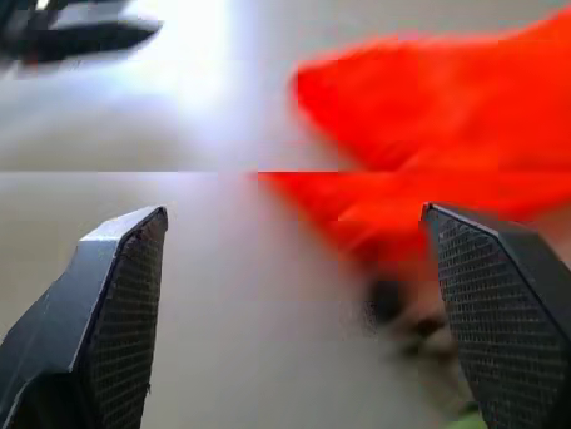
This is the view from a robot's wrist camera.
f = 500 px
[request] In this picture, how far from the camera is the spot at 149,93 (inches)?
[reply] 14.3 in
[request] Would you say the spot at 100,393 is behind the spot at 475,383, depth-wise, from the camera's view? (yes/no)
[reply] No
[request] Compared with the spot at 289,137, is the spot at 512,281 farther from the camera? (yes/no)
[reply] No
